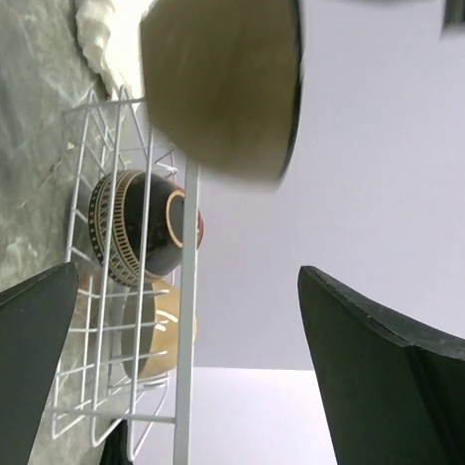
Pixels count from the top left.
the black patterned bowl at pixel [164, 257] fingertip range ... 0.193 meters
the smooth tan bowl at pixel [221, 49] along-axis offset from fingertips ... 0.059 meters
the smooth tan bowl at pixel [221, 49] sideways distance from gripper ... Right 0.013 meters
